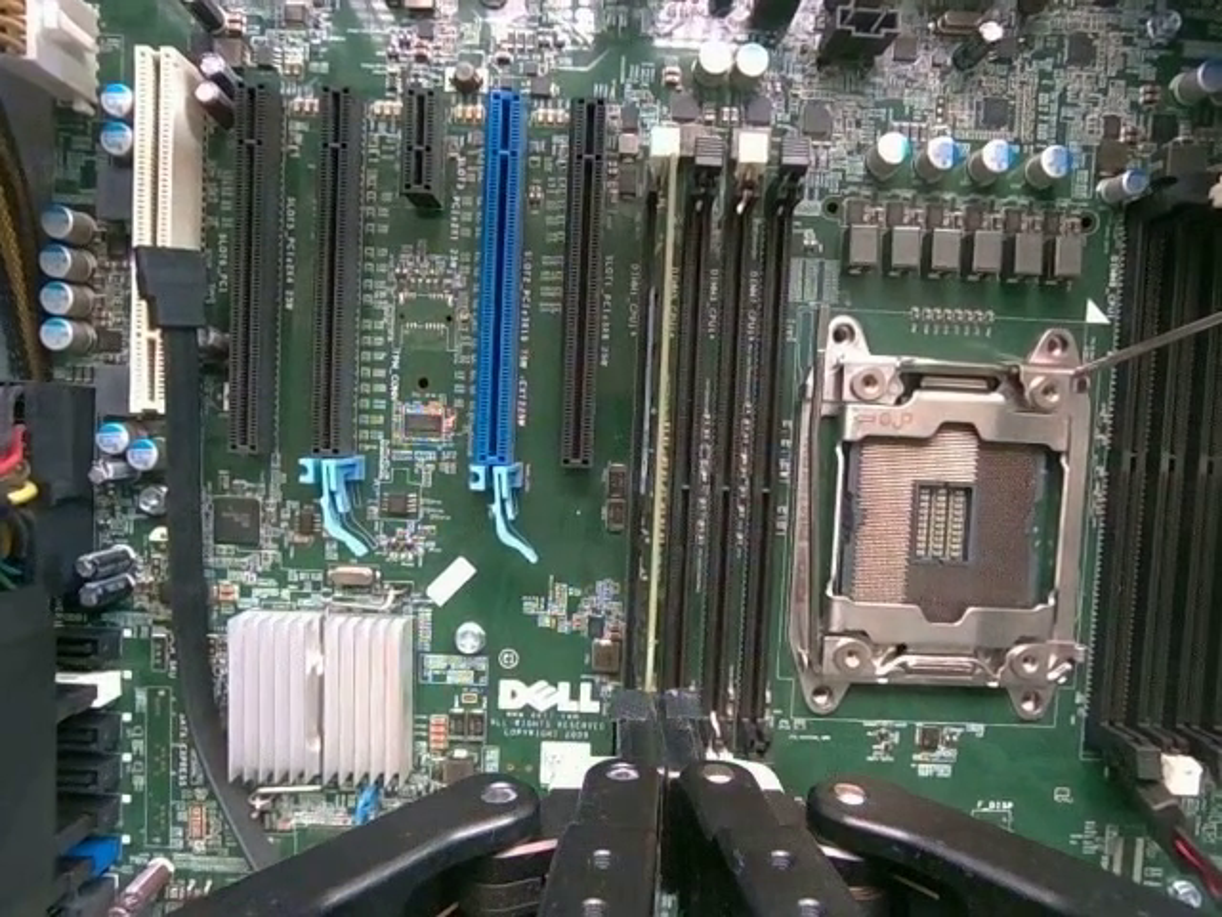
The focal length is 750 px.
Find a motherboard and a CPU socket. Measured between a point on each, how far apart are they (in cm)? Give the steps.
Motherboard: at (652, 342), depth ≈ 18.8 cm
CPU socket: at (957, 488), depth ≈ 19.4 cm
Offset in the image plane ≈ 8.8 cm
Depth offset = 19.4 - 18.8 = 0.6 cm
Total distance = √(offset in the image plane² + depth offset²) = √(8.8² + 0.6²) = 8.8 cm
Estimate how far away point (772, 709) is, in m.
0.199
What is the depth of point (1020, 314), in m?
0.194
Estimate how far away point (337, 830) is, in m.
0.199
